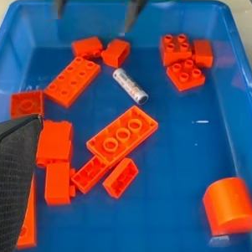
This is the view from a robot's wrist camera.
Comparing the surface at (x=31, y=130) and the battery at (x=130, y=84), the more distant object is the battery at (x=130, y=84).
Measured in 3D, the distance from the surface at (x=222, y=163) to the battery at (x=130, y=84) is 11.3 centimeters.
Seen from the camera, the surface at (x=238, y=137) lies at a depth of 28.1 centimeters.
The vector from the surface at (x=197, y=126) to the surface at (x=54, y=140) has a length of 13.0 centimeters.
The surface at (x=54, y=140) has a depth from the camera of 27.9 centimeters.
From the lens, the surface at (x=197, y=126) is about 30.7 centimeters away.
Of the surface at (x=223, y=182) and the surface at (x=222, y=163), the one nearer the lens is the surface at (x=223, y=182).
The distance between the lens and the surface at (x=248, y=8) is 45.1 centimeters.
